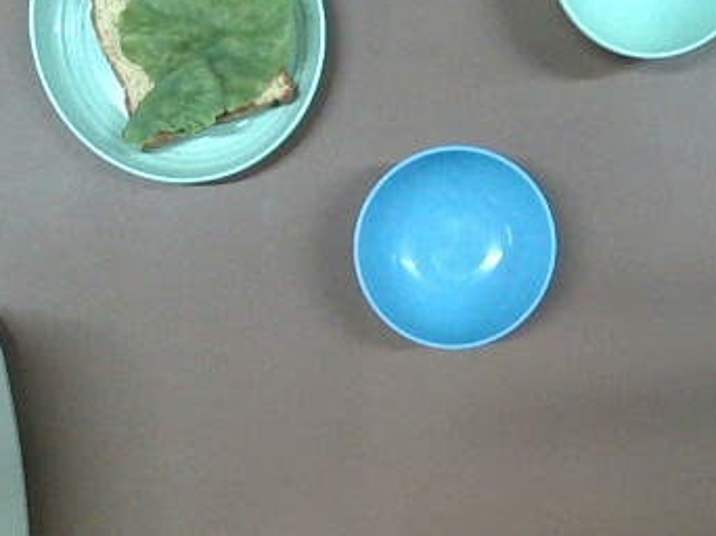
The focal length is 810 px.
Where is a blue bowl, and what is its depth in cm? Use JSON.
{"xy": [453, 235], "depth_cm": 58.7}
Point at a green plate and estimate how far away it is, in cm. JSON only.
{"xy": [82, 84], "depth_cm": 56.2}
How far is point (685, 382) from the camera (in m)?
0.620
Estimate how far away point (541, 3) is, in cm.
56.3
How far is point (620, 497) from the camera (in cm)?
63.9
